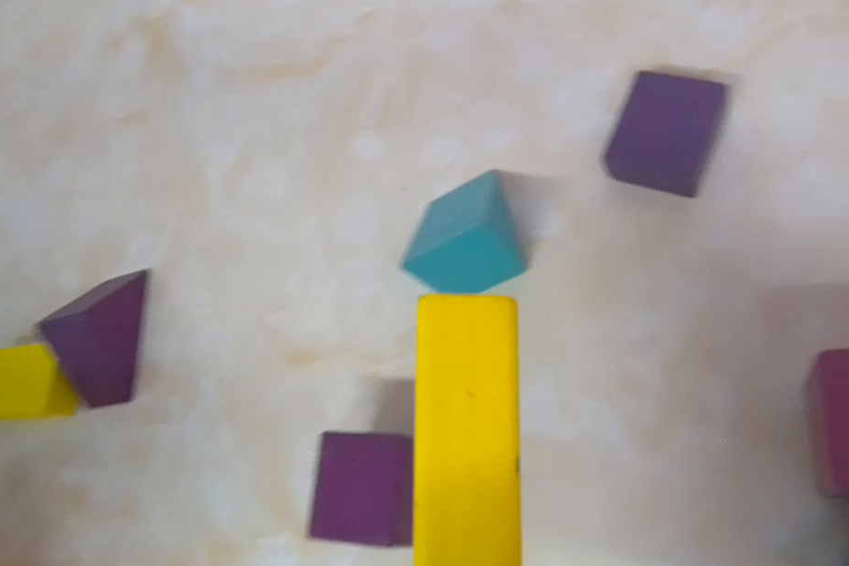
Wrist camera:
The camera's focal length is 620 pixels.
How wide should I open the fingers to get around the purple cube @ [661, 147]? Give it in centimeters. 2.9 cm
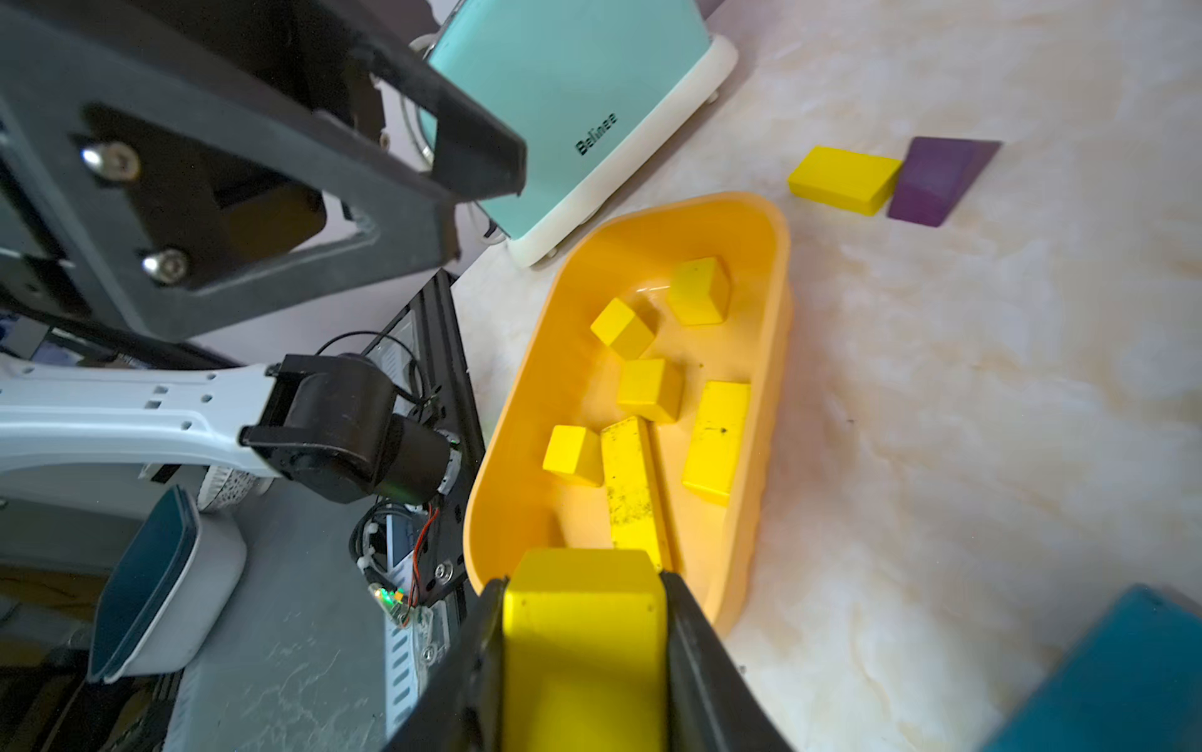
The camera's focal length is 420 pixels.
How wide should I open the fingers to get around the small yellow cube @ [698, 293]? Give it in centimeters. 4.1 cm
